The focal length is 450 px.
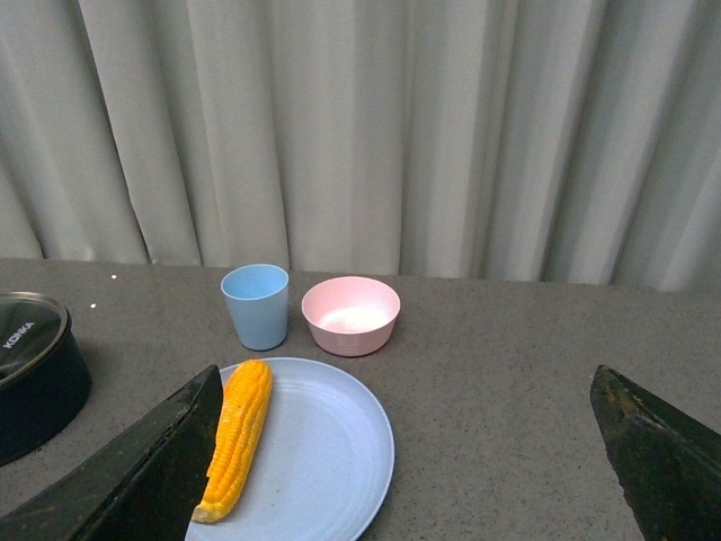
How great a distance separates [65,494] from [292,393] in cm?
41.4

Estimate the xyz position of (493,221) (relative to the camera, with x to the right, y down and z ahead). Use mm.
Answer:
(202, -83, 683)

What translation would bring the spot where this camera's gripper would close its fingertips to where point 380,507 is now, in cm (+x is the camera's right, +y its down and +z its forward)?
(0.8, 16.8, 26.6)

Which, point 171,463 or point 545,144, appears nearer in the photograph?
point 171,463

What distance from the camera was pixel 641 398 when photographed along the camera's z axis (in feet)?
0.279

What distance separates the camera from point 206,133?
0.589m

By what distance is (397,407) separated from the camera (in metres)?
0.461

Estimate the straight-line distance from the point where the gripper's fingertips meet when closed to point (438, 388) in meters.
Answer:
0.403

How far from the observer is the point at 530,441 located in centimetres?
42.1

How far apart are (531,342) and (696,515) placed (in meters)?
0.503

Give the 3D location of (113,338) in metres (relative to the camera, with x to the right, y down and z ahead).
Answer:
(-0.313, 0.079, 0.562)

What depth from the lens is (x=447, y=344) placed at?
547 mm

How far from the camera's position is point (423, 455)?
1.342 feet

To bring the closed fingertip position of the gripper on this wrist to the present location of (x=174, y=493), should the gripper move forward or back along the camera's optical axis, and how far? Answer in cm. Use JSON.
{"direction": "back", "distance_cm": 2.2}

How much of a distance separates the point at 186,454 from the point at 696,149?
703 millimetres

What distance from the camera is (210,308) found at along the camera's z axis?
2.025 feet

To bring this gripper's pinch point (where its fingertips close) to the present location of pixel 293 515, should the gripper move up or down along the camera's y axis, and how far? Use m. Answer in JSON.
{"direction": "down", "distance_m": 0.170}

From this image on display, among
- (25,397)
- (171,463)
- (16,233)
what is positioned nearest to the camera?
(171,463)

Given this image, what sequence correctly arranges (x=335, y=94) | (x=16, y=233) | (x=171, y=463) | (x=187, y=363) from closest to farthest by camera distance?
(x=171, y=463) < (x=187, y=363) < (x=335, y=94) < (x=16, y=233)

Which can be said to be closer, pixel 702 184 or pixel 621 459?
pixel 621 459

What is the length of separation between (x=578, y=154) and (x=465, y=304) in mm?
260

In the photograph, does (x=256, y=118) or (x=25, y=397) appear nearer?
(x=25, y=397)

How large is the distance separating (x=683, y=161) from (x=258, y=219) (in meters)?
0.586

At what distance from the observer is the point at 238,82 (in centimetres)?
54.7

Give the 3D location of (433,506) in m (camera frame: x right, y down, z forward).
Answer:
(0.059, 0.190, 0.367)

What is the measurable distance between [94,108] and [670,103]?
2.450 feet

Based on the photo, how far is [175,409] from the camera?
0.081m
